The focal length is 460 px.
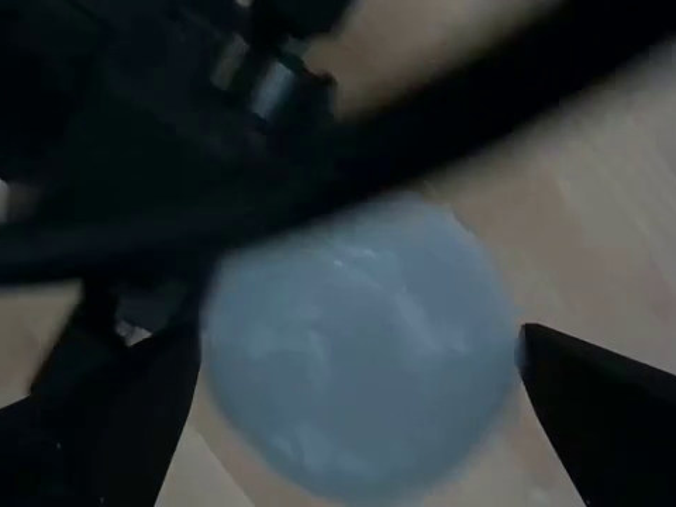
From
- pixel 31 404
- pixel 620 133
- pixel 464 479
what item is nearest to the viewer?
pixel 31 404

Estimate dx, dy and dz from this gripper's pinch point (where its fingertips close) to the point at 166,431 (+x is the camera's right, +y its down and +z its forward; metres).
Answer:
(-0.037, 0.015, -0.025)

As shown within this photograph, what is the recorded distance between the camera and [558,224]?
216 mm

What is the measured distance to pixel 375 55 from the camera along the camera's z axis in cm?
21.1

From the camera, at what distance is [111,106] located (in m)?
0.082

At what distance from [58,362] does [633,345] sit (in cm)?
24.4

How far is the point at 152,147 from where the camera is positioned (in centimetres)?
8.7

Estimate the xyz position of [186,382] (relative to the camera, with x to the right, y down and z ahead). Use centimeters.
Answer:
(-3.1, 2.7, 9.3)

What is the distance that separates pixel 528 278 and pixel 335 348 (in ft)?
0.514

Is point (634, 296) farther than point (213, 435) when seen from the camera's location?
No

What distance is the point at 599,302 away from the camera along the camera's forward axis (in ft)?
0.719

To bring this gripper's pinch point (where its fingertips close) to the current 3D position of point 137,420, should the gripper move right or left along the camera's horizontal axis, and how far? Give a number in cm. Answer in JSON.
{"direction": "left", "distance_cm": 3.8}

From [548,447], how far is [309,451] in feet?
0.592

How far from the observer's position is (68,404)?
0.205 feet

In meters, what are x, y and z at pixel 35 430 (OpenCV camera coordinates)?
(-0.038, 0.022, 0.055)

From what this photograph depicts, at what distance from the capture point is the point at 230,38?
0.096 metres

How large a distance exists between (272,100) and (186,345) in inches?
3.67

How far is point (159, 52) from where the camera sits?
0.084 meters

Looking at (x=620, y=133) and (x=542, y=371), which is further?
(x=620, y=133)

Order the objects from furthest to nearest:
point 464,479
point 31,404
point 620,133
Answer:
point 464,479, point 620,133, point 31,404

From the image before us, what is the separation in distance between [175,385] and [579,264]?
195 mm

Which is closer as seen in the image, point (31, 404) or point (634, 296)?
point (31, 404)

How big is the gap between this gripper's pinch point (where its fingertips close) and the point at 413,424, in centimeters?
2.4

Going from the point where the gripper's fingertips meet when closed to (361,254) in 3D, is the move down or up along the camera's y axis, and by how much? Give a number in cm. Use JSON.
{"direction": "up", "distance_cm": 1.9}

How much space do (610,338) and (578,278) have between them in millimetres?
33

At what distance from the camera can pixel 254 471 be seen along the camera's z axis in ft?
0.796

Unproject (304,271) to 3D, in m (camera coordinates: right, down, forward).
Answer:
(-0.007, 0.003, 0.090)
